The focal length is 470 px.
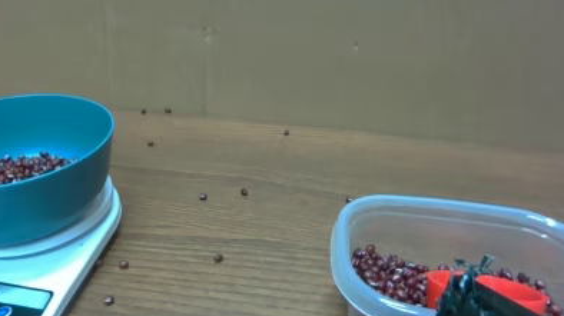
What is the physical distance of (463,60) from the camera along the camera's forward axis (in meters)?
0.58

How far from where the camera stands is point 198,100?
0.64 meters

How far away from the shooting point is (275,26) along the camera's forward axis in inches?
23.00

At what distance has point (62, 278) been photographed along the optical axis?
32.1 centimetres

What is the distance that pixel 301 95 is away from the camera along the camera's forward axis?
0.62 meters

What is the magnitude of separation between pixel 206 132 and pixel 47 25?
28.1 cm

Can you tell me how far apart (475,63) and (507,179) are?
0.461ft

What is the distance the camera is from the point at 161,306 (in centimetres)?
33.8

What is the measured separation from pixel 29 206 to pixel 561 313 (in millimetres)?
353

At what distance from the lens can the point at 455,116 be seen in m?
0.61

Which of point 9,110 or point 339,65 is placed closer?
point 9,110

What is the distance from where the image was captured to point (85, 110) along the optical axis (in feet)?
1.32

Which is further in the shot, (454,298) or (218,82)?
(218,82)

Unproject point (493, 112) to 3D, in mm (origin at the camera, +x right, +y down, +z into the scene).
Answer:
(255, -57, 605)

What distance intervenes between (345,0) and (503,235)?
0.33 meters

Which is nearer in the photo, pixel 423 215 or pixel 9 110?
pixel 423 215

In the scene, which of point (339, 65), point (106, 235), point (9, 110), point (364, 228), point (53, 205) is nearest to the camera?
point (53, 205)

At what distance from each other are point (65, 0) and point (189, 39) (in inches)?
7.33

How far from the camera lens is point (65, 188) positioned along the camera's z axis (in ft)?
1.02

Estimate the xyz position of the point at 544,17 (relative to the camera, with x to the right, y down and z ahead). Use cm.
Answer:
(28.9, -15.7, 55.0)

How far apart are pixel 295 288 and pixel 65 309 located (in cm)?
17.2

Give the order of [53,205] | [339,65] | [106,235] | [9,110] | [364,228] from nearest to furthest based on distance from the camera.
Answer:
[53,205] < [364,228] < [106,235] < [9,110] < [339,65]

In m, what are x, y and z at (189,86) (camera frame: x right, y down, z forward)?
(-0.129, -0.100, 0.634)
